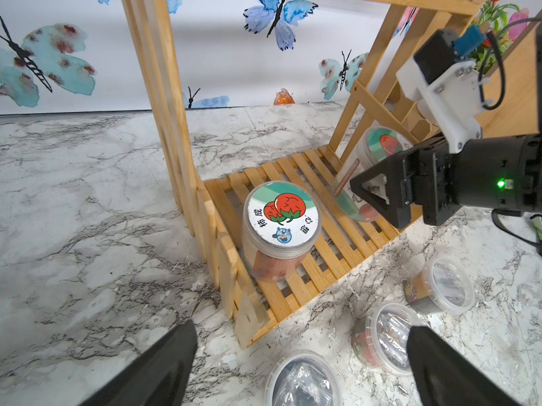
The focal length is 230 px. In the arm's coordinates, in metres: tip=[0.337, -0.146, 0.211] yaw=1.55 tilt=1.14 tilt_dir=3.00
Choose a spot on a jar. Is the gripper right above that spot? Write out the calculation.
Jar: pixel (283, 222)
Going straight down, the gripper lands at: (253, 371)
Offset right in the image ≈ 0.005 m
Offset up in the image ≈ 0.110 m
Image right, in the arm's axes = (cos(yaw), sin(yaw)) = (cos(1.55), sin(1.55)) = (0.021, 1.000)
Image up, in the arm's axes = (-sin(yaw), cos(yaw)) = (-1.000, 0.021)
Move = offset right · image right + offset up · image up = 0.005 · (0.021, 1.000) + 0.110 · (-1.000, 0.021) = (-0.110, 0.007) m
Target = tip + move = (0.337, -0.146) + (-0.110, 0.007) = (0.227, -0.139) m
Length of the move = √((-0.110)² + 0.007²) = 0.110 m
Lined up (within 0.02 m)? 0.110 ≥ 0.02, so no
